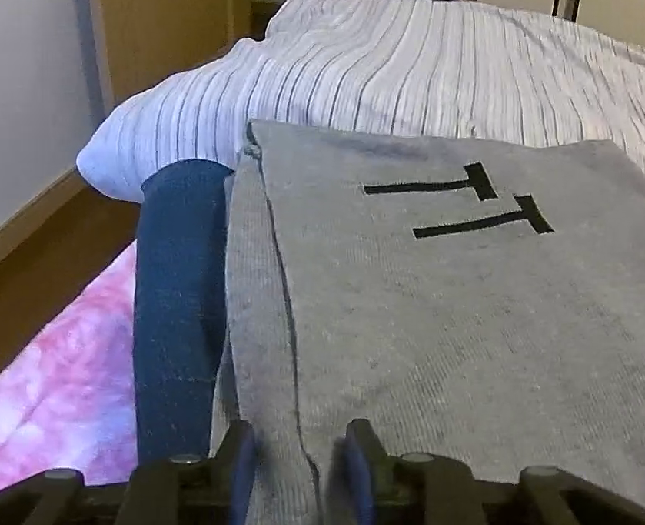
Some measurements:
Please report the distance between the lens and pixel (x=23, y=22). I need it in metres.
~1.117 m

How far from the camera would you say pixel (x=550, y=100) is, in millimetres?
~476 mm

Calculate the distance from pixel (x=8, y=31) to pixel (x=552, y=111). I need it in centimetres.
~116.0 cm

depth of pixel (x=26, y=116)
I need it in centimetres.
~123.2 cm

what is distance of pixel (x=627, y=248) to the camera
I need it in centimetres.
~23.7 cm

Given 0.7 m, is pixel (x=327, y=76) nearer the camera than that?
yes

